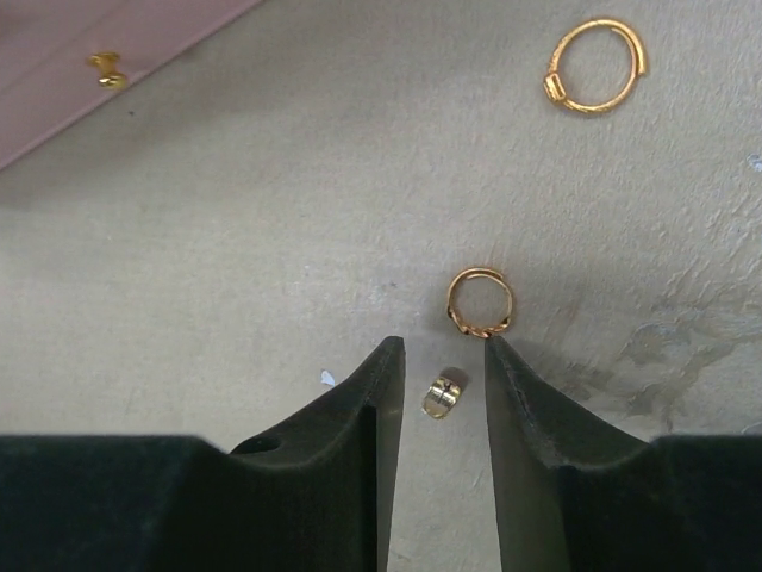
how far to the gold clasp at (x=553, y=80) from the fingertips
(in cm) Round it.
Answer: About 8 cm
Find the left/right offset of the gold knob at (x=104, y=60) relative to the tips of the gripper. (in cm) Round it.
Answer: Left 9 cm
Robot self-check: advance 8 cm in gripper direction; still short of the gold knob at (x=104, y=60)? True or false?
Answer: False
